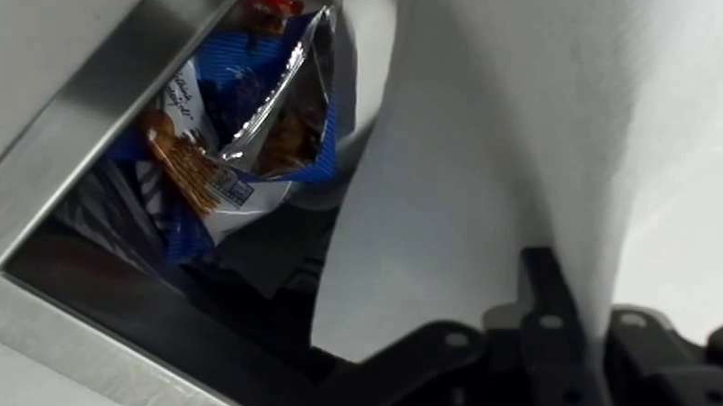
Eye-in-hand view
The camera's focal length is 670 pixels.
Relative to the camera, is the surface at column 238, row 277 farther off than the surface at column 102, row 32? True or false?
Answer: True
Let me check the distance from the surface at column 238, row 277 to the surface at column 265, row 251.
Answer: 2.5 centimetres
In this image, is the surface at column 690, row 260 over 60 centimetres away from the camera? True or false?
Answer: False
Measure the surface at column 102, row 32 to the surface at column 454, row 169, straight line.
Answer: 10.4 centimetres
Please compute the straight-line distance between the surface at column 690, row 260 and the surface at column 618, row 50.
Answer: 18.9 centimetres
